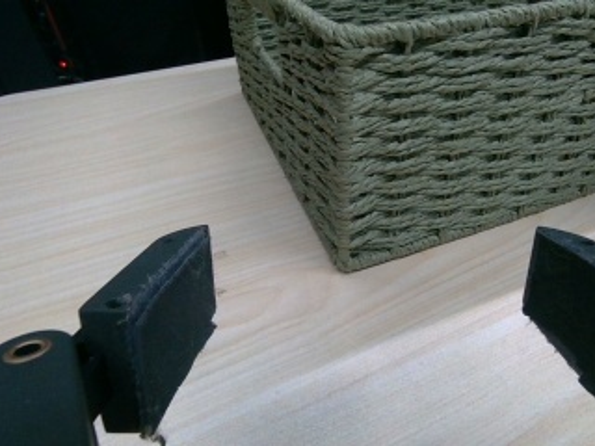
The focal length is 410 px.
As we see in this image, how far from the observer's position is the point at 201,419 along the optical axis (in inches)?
6.77

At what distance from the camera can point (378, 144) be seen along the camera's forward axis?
175 mm

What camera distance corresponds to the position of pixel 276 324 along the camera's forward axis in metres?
0.20

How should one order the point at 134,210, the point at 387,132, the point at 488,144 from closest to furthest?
the point at 387,132, the point at 488,144, the point at 134,210

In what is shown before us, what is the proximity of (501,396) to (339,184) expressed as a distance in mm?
115

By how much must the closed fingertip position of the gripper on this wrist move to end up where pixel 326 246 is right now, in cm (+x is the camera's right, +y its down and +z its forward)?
(-0.3, 0.6, 11.8)

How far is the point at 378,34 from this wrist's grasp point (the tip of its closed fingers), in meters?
0.09

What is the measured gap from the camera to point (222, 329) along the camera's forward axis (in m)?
0.20

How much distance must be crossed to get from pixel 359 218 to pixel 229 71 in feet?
0.98

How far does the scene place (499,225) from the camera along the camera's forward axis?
0.770 ft

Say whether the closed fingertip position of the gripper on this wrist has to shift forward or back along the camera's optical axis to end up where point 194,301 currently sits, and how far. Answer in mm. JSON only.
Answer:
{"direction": "back", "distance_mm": 22}

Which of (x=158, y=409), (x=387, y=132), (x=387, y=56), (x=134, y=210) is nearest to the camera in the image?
(x=158, y=409)

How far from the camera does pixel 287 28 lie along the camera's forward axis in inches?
7.80

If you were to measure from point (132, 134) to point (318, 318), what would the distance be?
0.791 feet

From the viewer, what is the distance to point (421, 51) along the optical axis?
0.16 meters

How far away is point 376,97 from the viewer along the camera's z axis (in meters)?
0.16

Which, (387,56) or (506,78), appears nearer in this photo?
(387,56)

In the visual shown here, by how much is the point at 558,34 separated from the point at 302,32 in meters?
0.12

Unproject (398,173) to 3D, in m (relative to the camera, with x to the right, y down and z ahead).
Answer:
(0.048, -0.023, 0.188)

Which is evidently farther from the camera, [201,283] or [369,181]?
[369,181]

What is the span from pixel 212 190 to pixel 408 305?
0.15 m

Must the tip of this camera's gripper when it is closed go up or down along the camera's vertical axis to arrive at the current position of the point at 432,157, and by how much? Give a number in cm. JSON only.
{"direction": "up", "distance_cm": 3.9}

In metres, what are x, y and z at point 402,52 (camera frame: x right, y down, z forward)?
(0.041, -0.066, 0.154)

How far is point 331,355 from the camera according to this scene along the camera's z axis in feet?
0.61

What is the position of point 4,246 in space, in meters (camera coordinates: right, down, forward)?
(-0.177, 0.014, 0.261)

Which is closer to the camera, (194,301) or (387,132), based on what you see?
(194,301)

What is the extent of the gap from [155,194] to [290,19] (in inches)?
6.10
